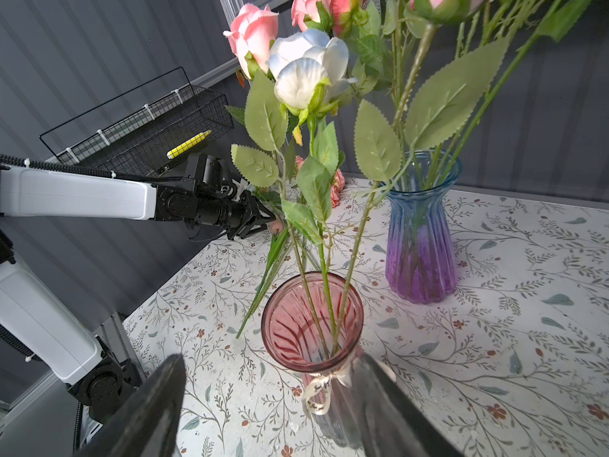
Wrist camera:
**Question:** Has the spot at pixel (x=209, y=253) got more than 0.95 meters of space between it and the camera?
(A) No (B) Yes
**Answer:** A

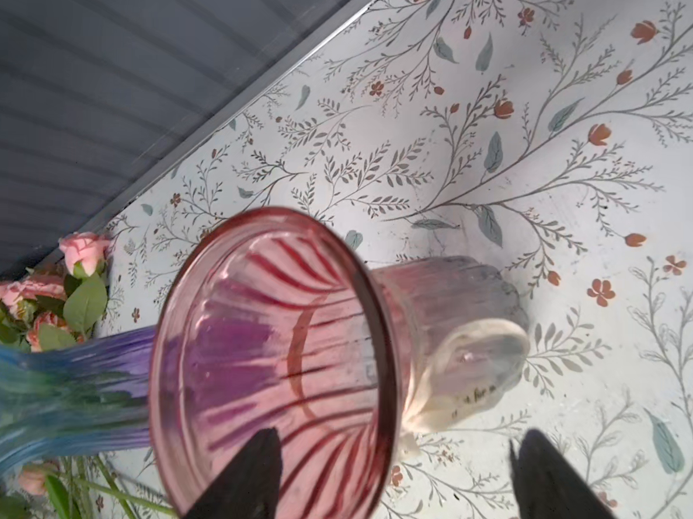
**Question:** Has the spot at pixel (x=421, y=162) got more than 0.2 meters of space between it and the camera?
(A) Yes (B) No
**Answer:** A

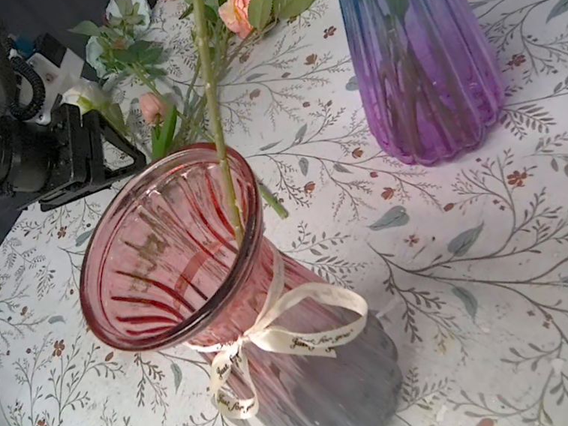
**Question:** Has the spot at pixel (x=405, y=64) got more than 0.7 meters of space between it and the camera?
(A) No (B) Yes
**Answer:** A

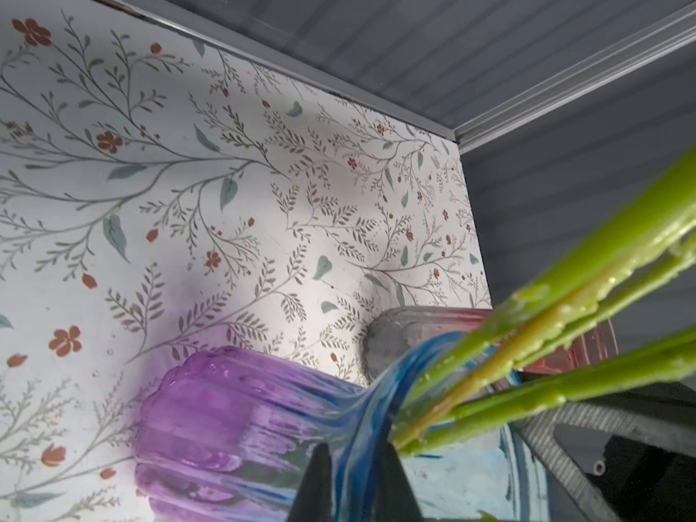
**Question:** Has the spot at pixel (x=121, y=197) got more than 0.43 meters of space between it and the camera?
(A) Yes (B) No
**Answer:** B

